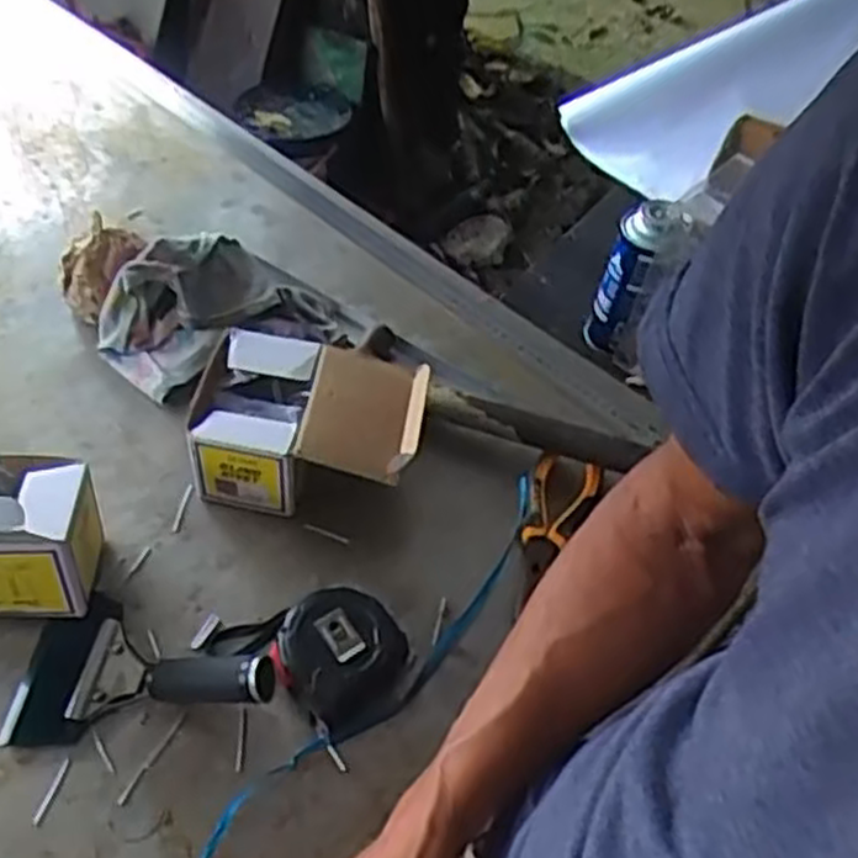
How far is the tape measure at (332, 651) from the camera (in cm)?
63.9
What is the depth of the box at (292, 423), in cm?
73.2
